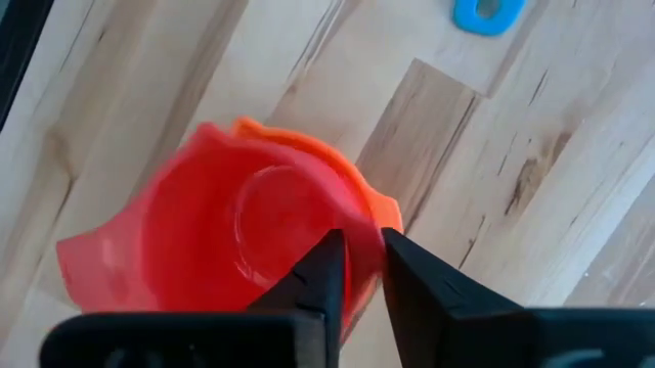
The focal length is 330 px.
According to the wrist camera, the red cup at (235, 245) sits relative to the claw's center line at 25 mm down.
The axial distance from the jaws to the red cup at (235, 245) is 38 mm.
With respect to the fingers, the red cup at (235, 245) is located on the left.
